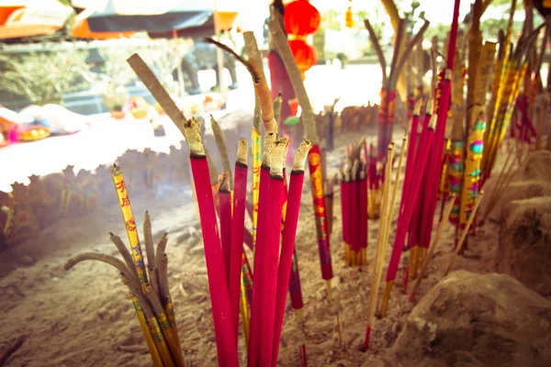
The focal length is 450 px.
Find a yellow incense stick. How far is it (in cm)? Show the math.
Location: (380, 239)
Endpoints: (369, 326), (391, 144)
Size in the image = √((391 − 369)² + (326 − 144)²) = 183 px
Real size ≈ 29.4 cm
Depth = focal length × real size / size in the image = 450 × 29.4 / 183 = 72.3 cm
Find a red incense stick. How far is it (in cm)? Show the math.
Location: (288, 241)
Endpoints: (272, 364), (303, 142)
Size in the image = √((303 − 272)² + (364 − 142)²) = 224 px
Real size ≈ 25.5 cm
Depth = focal length × real size / size in the image = 450 × 25.5 / 224 = 51.2 cm
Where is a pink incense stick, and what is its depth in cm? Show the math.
Location: (237, 229)
Endpoints: (235, 336), (242, 139)
Size in the image = √((242 − 235)² + (336 − 139)²) = 197 px
Real size ≈ 23.3 cm
Depth = focal length × real size / size in the image = 450 × 23.3 / 197 = 53.2 cm
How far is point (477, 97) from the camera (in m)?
0.933
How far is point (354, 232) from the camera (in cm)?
98.0
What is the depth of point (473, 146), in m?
0.917
